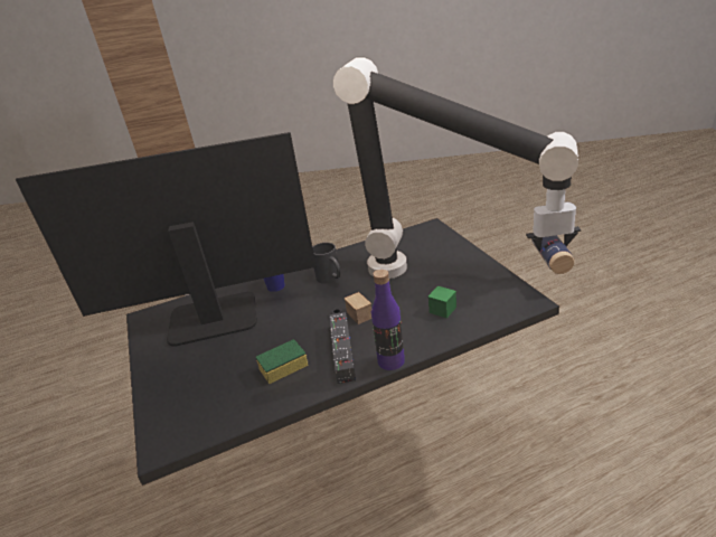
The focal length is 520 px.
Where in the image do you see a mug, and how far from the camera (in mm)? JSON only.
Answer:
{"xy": [326, 263], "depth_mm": 1431}

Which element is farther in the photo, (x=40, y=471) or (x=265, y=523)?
(x=40, y=471)

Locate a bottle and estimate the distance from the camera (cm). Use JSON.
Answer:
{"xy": [386, 324], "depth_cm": 107.0}

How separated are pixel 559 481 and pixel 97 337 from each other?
84.74 inches

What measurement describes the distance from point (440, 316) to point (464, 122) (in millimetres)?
459

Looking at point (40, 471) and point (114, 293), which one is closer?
point (114, 293)

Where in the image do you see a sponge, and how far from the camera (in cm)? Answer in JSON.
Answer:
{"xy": [282, 361], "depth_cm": 114.6}

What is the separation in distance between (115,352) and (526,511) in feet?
6.210

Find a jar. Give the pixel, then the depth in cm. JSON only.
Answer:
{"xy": [556, 254], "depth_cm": 123.6}

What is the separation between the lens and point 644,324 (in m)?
2.161

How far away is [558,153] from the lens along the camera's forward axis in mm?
1128

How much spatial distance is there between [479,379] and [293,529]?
34.12 inches

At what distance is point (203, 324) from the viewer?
4.438 feet

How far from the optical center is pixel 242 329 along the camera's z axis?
4.332 feet

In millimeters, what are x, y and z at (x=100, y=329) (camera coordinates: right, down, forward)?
(-1267, 300, 2650)

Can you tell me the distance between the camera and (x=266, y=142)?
3.892 ft

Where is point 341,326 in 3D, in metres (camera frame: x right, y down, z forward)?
(-0.037, 0.135, 1.229)

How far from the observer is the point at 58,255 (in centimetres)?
121.9

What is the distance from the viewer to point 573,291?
2423mm

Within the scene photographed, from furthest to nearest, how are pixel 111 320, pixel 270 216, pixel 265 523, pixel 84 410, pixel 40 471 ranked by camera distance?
pixel 111 320
pixel 84 410
pixel 40 471
pixel 265 523
pixel 270 216

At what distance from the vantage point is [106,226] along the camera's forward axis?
1208 mm
